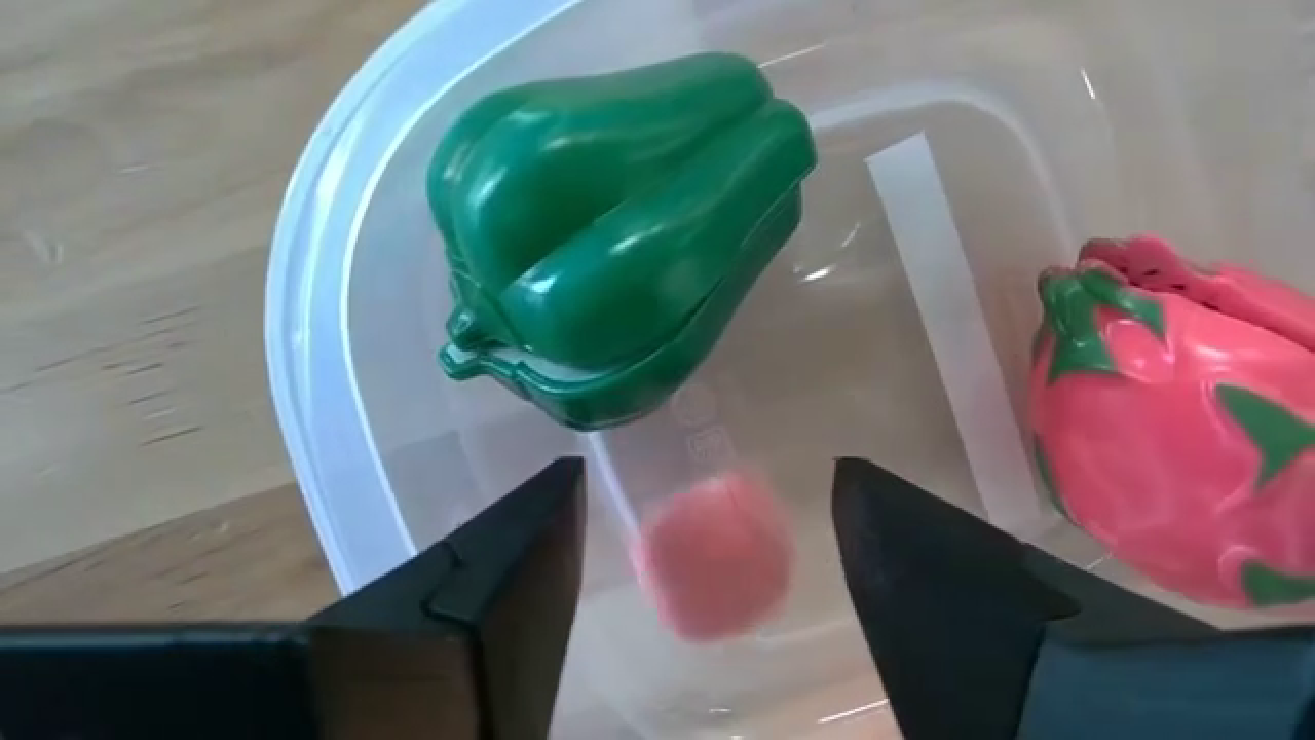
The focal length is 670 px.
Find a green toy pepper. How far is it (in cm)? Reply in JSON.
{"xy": [615, 227], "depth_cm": 8.1}
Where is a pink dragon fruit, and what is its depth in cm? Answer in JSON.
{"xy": [1172, 430], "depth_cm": 9.3}
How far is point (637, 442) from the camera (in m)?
0.124
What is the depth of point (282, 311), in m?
0.109
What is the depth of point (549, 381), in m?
0.089
